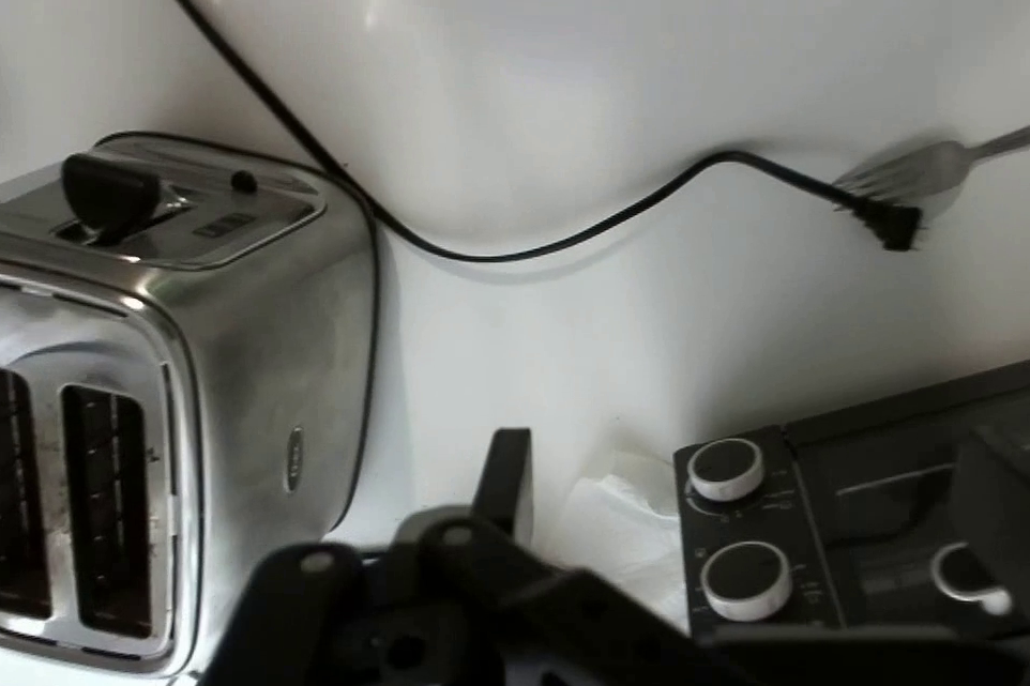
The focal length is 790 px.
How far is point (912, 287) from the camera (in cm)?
47.5
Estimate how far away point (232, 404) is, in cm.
35.1
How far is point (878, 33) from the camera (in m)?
0.418
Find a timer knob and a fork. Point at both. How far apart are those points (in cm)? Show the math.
Timer knob: at (727, 460), depth: about 45.7 cm
Fork: at (898, 180), depth: about 44.5 cm
Gap in the image plane: about 18.7 cm
Depth gap = 45.7 - 44.5 = 1.2 cm
Distance = sqrt(gap in the image plane^2 + depth gap^2) = sqrt(18.7^2 + 1.2^2) = 18.7 cm
